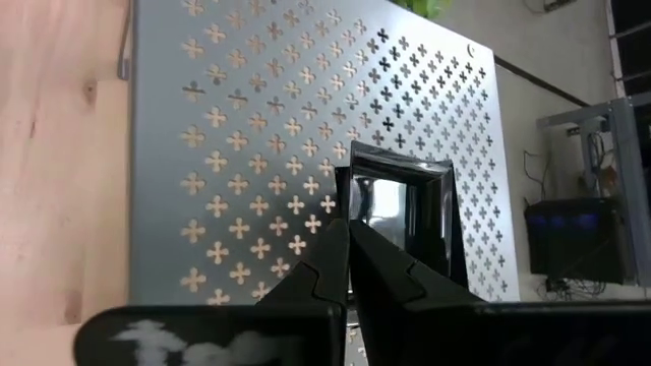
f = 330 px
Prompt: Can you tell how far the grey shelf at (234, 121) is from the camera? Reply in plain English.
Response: In this image, the depth of the grey shelf at (234, 121) is roughly 12.3 centimetres.

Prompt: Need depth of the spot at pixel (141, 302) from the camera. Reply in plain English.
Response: The spot at pixel (141, 302) has a depth from the camera of 10.0 centimetres.

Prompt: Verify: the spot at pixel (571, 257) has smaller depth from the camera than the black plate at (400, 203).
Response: No.

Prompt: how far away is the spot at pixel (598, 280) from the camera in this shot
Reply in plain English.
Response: In this image, the depth of the spot at pixel (598, 280) is roughly 187.4 centimetres.

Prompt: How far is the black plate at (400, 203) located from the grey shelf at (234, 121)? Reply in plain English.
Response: The black plate at (400, 203) and the grey shelf at (234, 121) sit about 8.1 centimetres from each other.

